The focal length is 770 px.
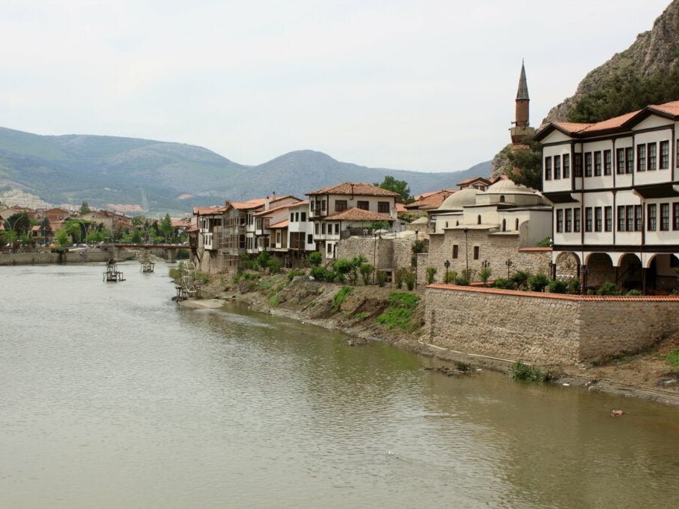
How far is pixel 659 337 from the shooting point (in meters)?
31.2

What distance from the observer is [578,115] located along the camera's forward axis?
51.6 metres

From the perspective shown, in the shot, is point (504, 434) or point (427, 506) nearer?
point (427, 506)

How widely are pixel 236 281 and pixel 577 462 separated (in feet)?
175

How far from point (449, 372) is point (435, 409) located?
17.3 feet

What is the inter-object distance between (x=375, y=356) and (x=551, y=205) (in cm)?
1333

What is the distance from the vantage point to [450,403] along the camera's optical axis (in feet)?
95.3

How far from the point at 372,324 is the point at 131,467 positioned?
24113mm

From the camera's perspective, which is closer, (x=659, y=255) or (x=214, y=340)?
(x=659, y=255)

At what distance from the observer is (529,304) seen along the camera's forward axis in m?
33.8

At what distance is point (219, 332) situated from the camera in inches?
1902

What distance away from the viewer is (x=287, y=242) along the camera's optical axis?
71818 millimetres

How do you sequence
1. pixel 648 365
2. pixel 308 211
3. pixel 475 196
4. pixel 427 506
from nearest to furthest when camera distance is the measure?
pixel 427 506 < pixel 648 365 < pixel 475 196 < pixel 308 211

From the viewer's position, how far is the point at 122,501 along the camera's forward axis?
20.4 m

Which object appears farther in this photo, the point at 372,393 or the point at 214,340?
the point at 214,340

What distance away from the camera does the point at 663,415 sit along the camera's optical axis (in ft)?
86.4

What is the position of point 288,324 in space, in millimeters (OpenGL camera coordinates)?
(-3362, -4579, -50523)

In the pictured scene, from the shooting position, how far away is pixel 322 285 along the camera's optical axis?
185ft

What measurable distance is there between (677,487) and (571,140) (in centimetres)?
2031

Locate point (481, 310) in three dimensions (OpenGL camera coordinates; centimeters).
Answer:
(667, -263, -3653)

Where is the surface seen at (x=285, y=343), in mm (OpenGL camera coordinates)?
(-2988, -4936, -43027)

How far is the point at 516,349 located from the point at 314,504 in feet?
54.0

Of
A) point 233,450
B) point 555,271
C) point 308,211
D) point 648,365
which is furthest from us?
point 308,211
